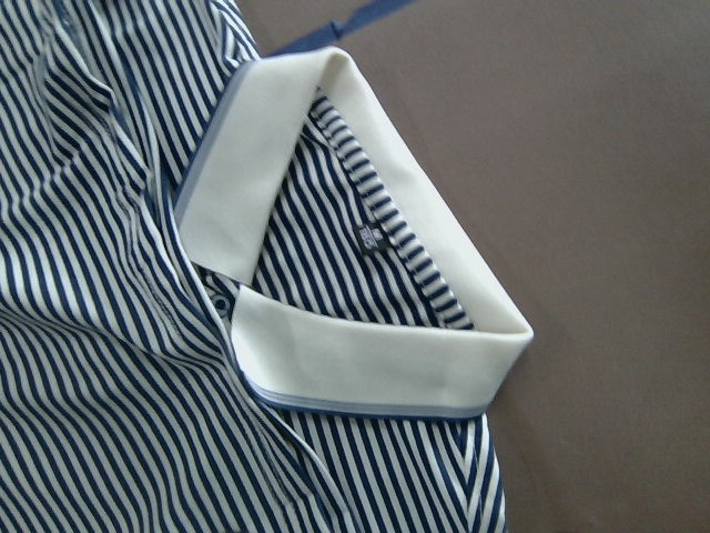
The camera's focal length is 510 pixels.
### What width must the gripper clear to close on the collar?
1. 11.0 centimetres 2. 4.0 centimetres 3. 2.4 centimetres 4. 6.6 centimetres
1

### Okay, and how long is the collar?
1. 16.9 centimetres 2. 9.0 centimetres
1

